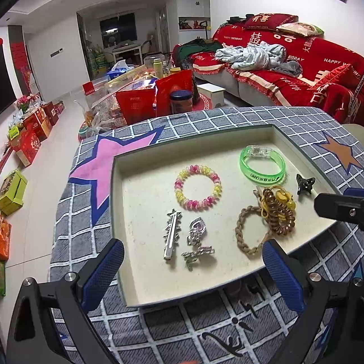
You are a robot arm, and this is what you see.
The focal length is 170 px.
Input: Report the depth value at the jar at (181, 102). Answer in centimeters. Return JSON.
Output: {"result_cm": 65}
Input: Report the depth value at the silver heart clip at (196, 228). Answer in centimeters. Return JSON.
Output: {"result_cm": 19}
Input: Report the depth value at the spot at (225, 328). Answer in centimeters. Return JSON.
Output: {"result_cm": 12}
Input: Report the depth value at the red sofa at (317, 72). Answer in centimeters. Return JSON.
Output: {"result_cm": 93}
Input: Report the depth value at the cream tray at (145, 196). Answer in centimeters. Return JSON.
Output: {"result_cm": 24}
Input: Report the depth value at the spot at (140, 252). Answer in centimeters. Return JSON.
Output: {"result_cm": 18}
